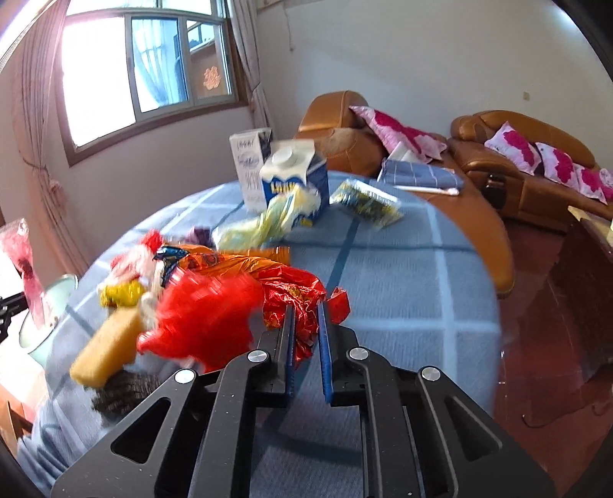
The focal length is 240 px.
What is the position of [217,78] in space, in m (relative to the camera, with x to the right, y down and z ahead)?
(-0.844, -1.691, 1.747)

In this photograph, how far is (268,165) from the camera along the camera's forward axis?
0.309 meters

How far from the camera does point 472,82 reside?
1420mm

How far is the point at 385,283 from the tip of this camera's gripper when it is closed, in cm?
11.0

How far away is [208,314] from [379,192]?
28.7cm

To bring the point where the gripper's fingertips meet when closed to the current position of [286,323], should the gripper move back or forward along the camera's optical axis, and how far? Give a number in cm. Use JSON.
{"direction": "back", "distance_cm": 3.5}

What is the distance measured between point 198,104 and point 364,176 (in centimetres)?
157.1

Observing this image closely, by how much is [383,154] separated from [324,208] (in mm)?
1034

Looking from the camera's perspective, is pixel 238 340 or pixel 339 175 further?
pixel 339 175

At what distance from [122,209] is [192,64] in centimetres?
141.6

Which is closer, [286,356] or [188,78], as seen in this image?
[286,356]

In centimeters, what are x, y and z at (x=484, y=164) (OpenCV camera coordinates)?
(119.1, -57.5, 114.2)

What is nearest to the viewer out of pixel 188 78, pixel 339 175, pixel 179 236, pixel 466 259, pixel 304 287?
pixel 304 287

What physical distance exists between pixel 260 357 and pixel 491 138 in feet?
7.333

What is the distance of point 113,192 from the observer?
106.0cm

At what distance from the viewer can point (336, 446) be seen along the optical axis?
9.9 centimetres

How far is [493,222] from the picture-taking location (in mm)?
646

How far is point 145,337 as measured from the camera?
108mm

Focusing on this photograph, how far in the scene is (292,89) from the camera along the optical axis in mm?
2142

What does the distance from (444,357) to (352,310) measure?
8.6cm

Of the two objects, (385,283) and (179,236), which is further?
(179,236)

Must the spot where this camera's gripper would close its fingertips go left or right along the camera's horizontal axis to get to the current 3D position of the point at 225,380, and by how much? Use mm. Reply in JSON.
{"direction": "left", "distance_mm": 24}

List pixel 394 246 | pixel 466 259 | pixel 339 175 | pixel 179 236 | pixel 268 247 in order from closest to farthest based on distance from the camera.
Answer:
pixel 466 259 → pixel 394 246 → pixel 268 247 → pixel 179 236 → pixel 339 175

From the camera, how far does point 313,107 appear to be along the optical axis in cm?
130.0

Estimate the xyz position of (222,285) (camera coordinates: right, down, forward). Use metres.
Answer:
(-0.043, 0.018, 0.120)

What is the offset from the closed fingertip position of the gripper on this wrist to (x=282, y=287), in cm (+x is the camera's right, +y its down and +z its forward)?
(-1.3, -1.6, 0.5)

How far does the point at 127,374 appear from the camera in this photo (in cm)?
11.9
